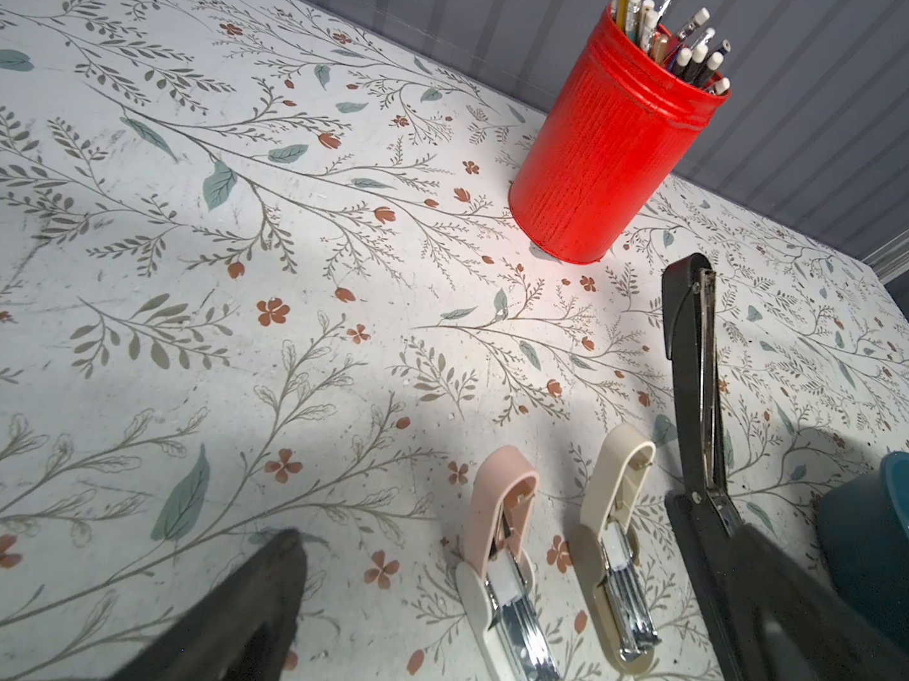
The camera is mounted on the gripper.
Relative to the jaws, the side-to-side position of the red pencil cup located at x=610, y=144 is 6.9 cm right.
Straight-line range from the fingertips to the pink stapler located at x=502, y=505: 7.7 cm.
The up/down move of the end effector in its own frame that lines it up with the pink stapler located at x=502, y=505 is 5.3 cm down.
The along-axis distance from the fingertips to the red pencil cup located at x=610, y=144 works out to 24.7 cm.
